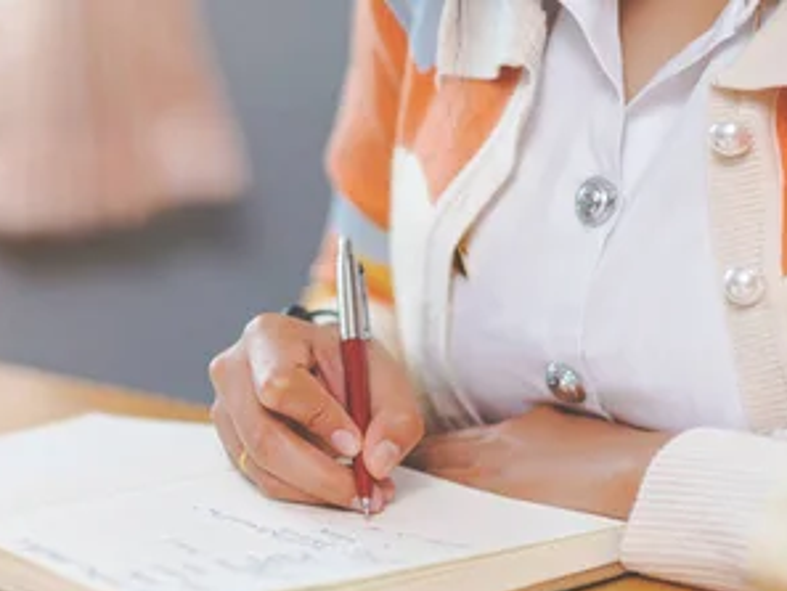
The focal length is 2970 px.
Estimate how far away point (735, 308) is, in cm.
127.2
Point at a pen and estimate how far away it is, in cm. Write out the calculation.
Position in the image: (356, 359)
Endpoints: (345, 239), (367, 515)
Size in pixels = sqrt((367 - 345)**2 + (515 - 239)**2) = 277 px
True size ~ 11.9 cm
Depth = focal length * true size / size in pixels = 2970 * 11.9 / 277 = 127.6 cm
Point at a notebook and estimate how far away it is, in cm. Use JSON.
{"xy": [181, 541], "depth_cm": 117.5}
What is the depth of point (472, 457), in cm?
132.1
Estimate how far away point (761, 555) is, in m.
1.14
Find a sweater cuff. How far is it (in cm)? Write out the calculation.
Position in the image: (703, 510)
Endpoints: (663, 579), (751, 435)
Size in pixels = sqrt((751 - 663)**2 + (579 - 435)**2) = 169 px
True size ~ 6.6 cm
Depth = focal length * true size / size in pixels = 2970 * 6.6 / 169 = 116.0 cm
